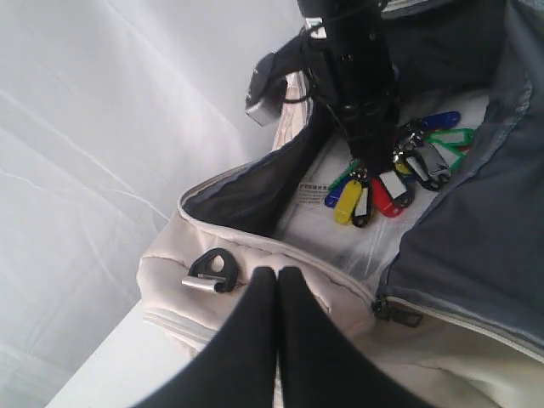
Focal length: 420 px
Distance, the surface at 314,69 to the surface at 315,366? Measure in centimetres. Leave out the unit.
27.9
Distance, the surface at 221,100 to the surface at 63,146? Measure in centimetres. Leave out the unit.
29.0
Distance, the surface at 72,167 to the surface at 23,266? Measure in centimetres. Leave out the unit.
17.9
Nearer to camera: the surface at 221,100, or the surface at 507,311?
surface at 507,311
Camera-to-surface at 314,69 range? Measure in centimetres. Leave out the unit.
32.2
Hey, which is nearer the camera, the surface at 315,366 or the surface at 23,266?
surface at 315,366
